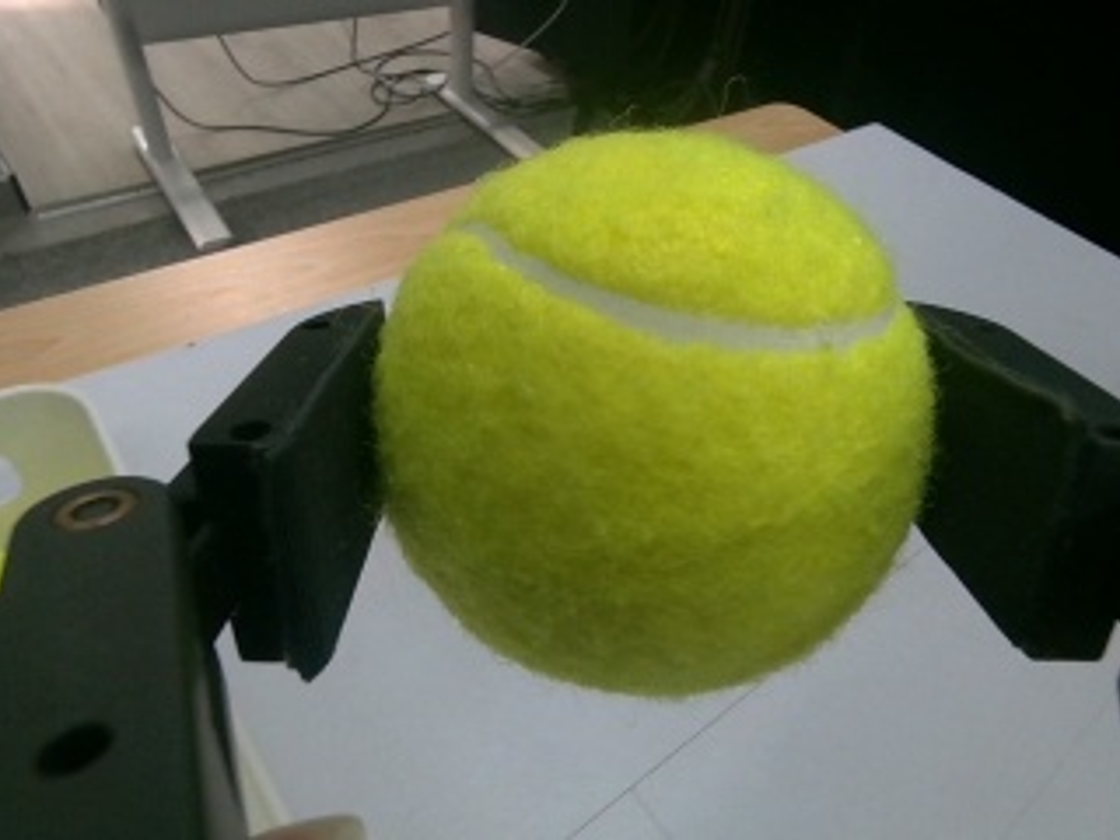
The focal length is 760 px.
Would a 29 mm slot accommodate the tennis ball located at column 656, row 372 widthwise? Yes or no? No.
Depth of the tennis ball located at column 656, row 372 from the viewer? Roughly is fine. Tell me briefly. 75 mm, roughly.
